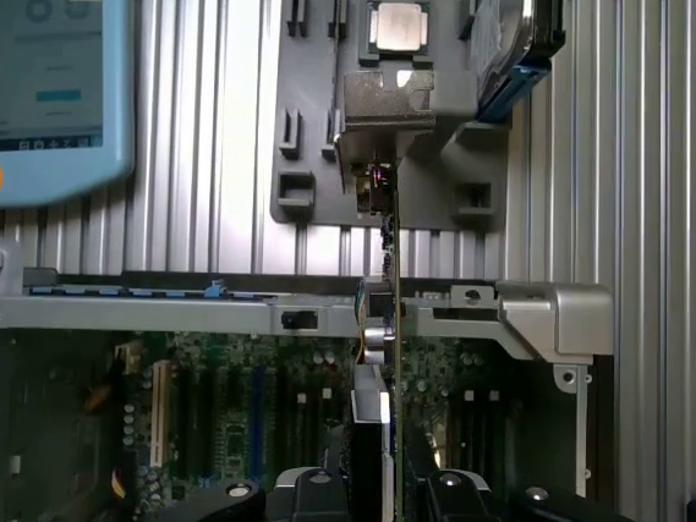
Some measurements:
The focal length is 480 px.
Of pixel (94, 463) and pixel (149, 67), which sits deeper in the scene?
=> pixel (149, 67)
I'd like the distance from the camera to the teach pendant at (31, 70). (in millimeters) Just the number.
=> 402
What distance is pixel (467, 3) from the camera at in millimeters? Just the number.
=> 399
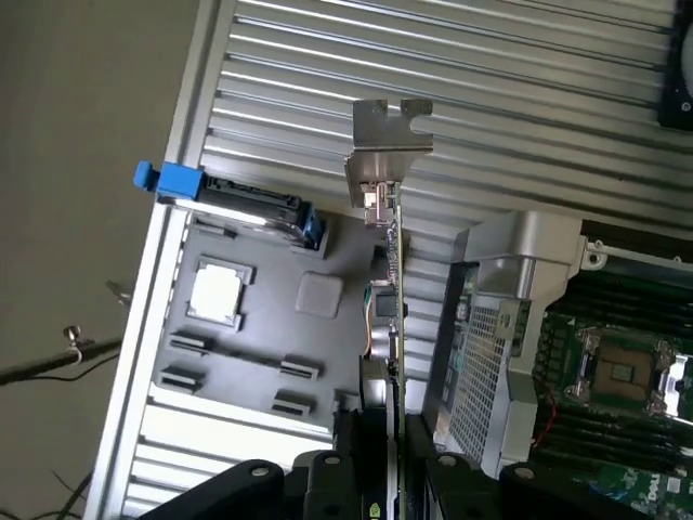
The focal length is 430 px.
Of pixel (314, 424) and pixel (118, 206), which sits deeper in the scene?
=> pixel (118, 206)
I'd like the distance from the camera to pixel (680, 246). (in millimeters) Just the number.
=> 261
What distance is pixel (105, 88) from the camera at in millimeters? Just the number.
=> 1307
